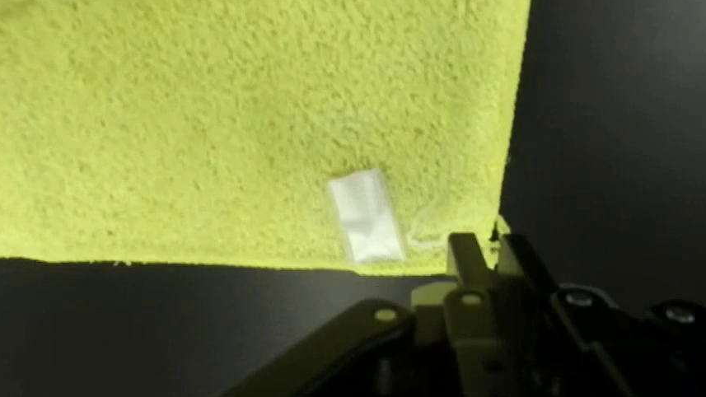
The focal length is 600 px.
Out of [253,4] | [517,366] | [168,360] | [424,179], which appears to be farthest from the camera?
[168,360]

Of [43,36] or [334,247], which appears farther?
[334,247]

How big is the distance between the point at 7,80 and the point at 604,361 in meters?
0.177

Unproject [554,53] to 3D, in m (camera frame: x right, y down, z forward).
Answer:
(0.058, -0.042, 0.172)

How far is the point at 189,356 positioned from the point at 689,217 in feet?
0.614

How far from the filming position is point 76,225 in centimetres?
20.8

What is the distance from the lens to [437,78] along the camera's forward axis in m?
0.175

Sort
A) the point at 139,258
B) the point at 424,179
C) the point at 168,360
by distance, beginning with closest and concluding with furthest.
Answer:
the point at 424,179 < the point at 139,258 < the point at 168,360

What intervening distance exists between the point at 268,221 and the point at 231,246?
0.68 inches

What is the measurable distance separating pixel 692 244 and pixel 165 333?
19.1cm

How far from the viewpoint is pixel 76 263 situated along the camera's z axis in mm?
218

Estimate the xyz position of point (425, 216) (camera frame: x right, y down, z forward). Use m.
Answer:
(0.024, 0.006, 0.198)

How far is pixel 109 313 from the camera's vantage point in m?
0.228

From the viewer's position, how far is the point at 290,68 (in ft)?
0.574

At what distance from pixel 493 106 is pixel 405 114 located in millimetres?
26

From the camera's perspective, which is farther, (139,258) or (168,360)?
(168,360)

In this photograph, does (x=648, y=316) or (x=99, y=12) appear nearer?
(x=648, y=316)

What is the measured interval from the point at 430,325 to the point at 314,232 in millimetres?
84

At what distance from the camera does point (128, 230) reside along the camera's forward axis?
0.681ft

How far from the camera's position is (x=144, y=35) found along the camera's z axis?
0.564 feet

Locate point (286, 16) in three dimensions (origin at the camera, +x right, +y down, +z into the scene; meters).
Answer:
(-0.018, -0.050, 0.167)

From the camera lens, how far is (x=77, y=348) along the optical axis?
0.242m

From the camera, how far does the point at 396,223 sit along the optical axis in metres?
0.199
